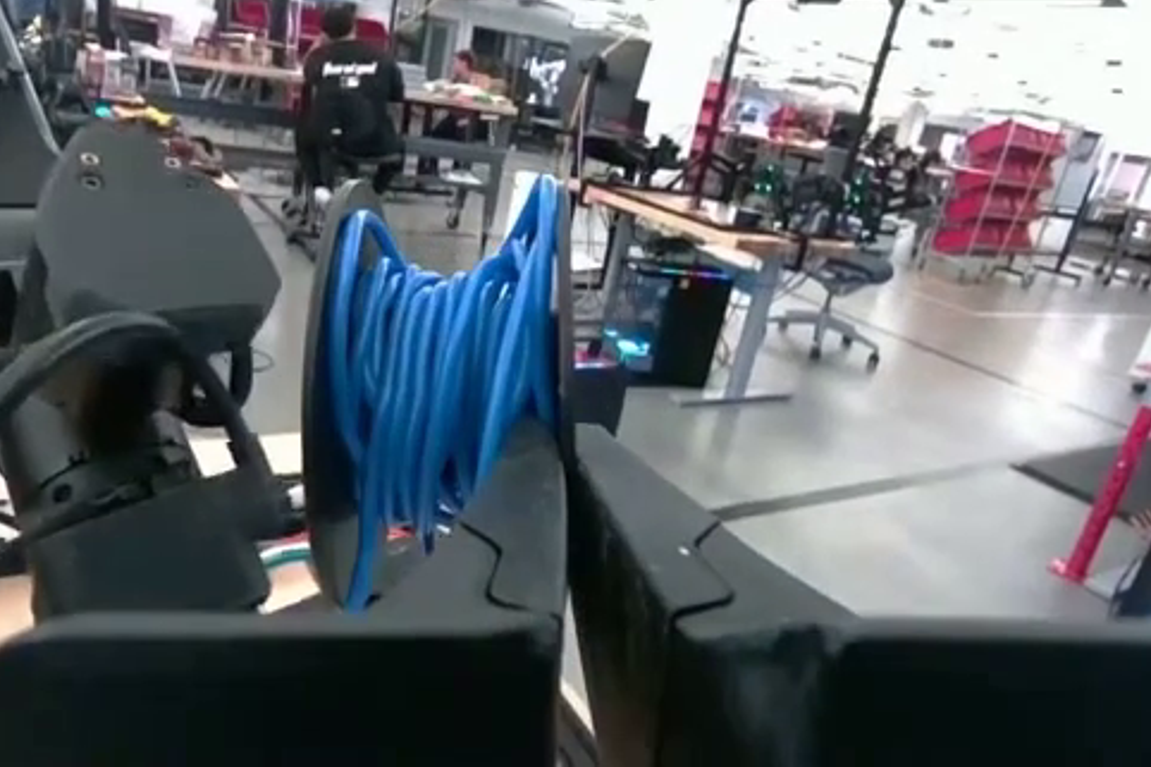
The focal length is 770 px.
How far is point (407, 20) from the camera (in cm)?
512.0
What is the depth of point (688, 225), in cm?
312.5
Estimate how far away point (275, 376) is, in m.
2.92
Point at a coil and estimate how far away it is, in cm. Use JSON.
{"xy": [438, 361], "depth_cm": 12.1}
